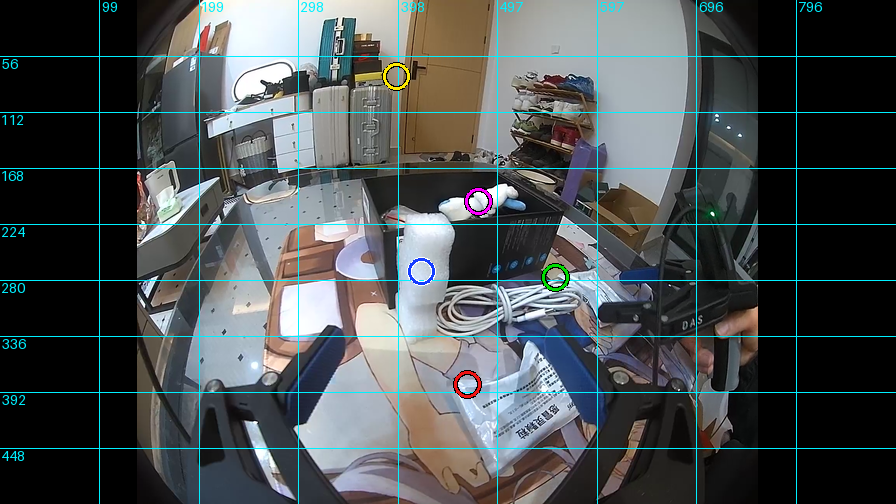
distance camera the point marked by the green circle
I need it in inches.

9.8 in

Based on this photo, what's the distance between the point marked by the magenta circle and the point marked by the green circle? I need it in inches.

4.8 in

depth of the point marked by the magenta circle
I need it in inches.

10.5 in

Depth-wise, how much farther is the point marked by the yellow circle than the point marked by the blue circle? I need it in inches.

66.6 in

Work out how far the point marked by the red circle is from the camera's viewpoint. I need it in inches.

5.1 in

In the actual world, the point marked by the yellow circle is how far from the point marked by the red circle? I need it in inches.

101.3 in

